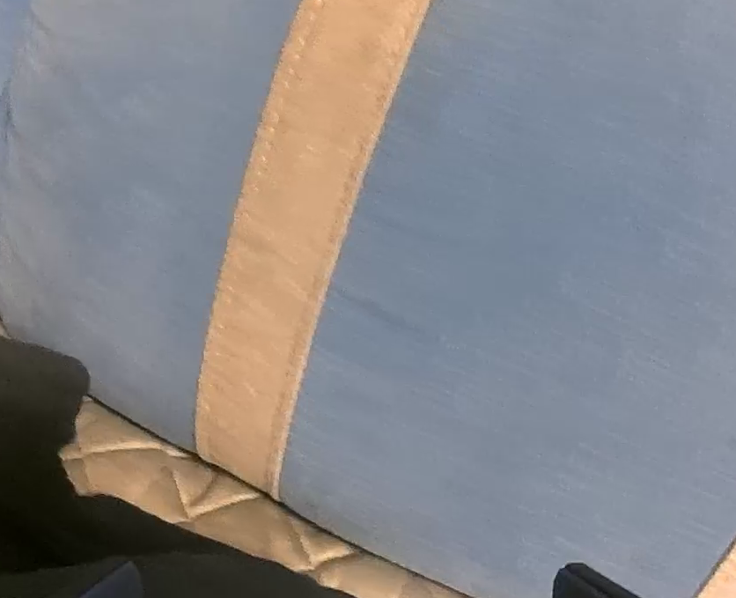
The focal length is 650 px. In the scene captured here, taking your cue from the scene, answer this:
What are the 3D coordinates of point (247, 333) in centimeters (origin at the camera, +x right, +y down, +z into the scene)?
(-4.6, 1.3, 24.9)

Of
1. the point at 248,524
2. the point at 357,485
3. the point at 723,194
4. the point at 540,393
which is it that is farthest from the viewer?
the point at 248,524

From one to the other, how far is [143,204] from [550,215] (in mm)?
155

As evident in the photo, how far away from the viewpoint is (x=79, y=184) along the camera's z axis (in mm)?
260

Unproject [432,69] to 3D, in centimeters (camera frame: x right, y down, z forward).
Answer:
(2.2, -7.8, 21.1)

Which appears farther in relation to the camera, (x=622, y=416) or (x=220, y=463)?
(x=220, y=463)

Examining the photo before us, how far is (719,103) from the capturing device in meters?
0.186

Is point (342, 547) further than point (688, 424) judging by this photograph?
Yes

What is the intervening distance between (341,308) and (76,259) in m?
0.126

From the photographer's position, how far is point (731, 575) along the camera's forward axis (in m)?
0.209

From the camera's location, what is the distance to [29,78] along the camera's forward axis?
0.866 feet

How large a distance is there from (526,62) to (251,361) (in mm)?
150

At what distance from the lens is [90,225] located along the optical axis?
0.263 m

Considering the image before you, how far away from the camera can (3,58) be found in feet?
0.966

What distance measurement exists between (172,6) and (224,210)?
3.46 inches

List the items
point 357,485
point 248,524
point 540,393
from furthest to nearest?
point 248,524
point 357,485
point 540,393

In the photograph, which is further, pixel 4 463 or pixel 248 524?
pixel 248 524

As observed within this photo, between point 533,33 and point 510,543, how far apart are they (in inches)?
7.34

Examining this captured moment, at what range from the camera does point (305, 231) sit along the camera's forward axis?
0.233 m

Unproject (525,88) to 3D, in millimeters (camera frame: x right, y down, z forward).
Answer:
(51, -70, 203)

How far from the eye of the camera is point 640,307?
0.203 m

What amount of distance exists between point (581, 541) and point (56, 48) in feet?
0.990

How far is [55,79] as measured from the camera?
25.7 centimetres
